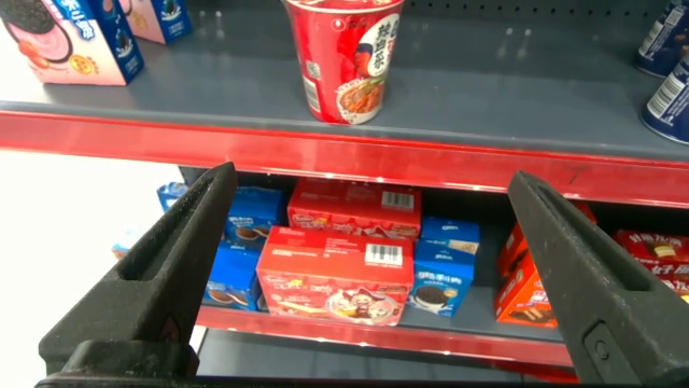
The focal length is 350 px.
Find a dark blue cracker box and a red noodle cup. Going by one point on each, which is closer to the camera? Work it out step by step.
Dark blue cracker box: at (233, 289), depth ≈ 60.1 cm
Red noodle cup: at (346, 28), depth ≈ 26.0 cm
Compare the depths: 26.0 < 60.1
Answer: red noodle cup
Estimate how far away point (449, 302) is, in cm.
62.3
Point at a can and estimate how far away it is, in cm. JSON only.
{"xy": [663, 49], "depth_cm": 38.9}
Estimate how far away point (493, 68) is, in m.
0.405
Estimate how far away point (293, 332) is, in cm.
65.2
